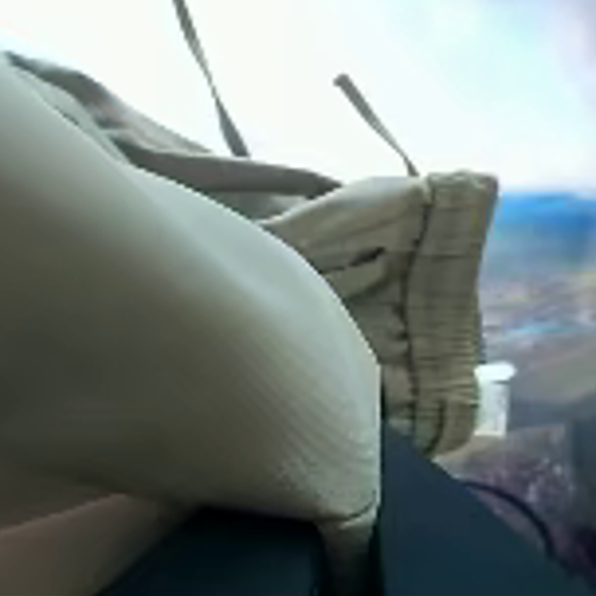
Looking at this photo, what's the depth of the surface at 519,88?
0.76 metres
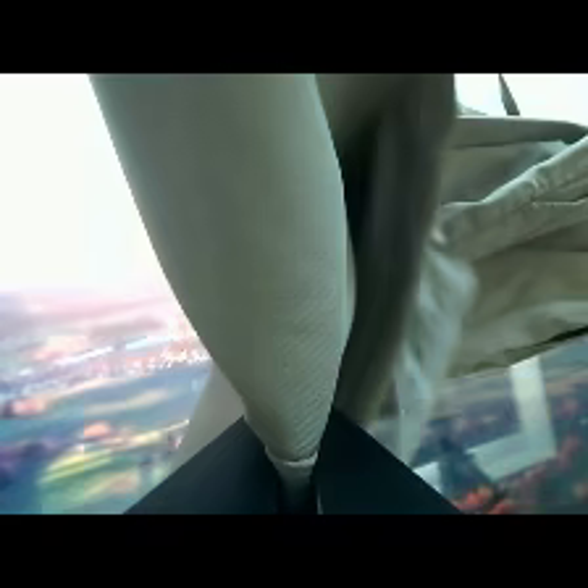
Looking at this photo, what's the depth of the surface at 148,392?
0.39 metres
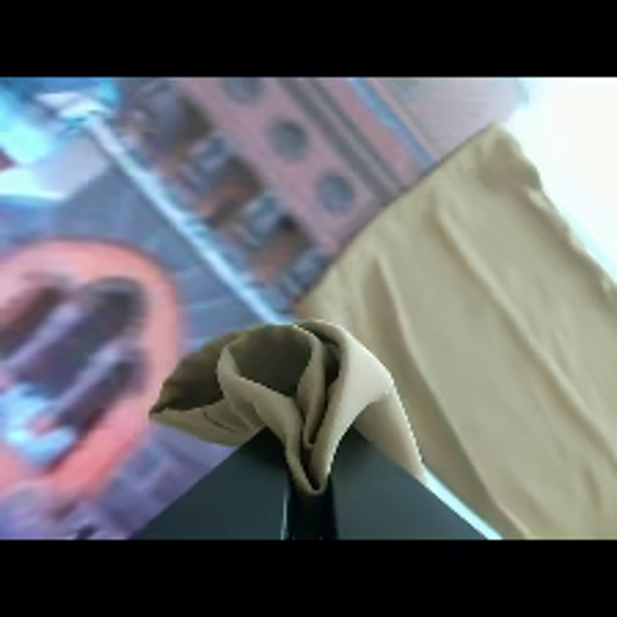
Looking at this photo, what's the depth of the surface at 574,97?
0.60 metres
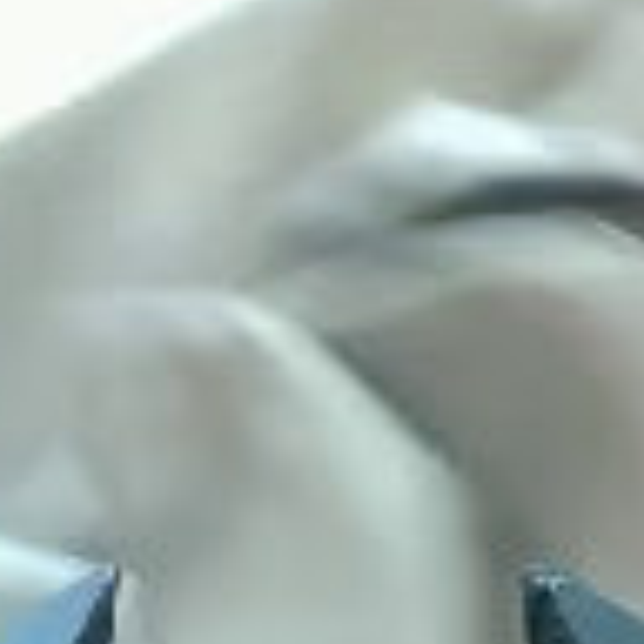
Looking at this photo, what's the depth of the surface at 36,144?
0.30 metres
